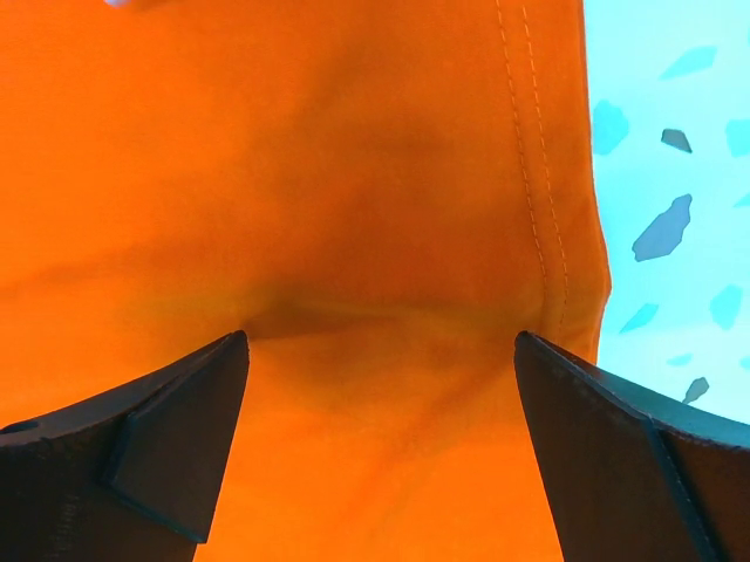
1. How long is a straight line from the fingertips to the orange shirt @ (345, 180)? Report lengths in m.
0.053
